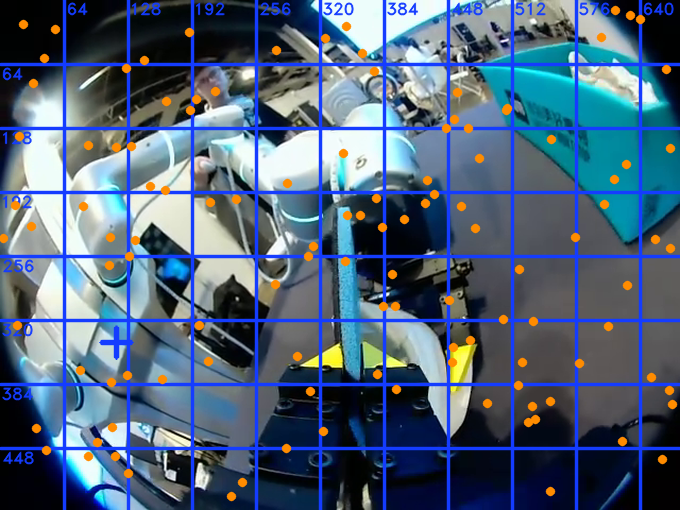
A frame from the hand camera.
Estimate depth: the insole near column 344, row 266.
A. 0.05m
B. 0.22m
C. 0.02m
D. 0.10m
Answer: D
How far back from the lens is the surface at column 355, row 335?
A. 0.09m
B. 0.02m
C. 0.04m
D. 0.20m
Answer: A
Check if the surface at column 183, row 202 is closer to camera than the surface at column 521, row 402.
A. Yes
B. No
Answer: B
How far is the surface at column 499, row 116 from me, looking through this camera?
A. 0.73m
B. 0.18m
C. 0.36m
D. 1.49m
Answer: C
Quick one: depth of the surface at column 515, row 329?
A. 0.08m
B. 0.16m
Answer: B
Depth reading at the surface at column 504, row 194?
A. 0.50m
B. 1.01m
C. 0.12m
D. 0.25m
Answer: D
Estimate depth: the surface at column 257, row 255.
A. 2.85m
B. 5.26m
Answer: A
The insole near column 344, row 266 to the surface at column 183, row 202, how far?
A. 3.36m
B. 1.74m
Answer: A
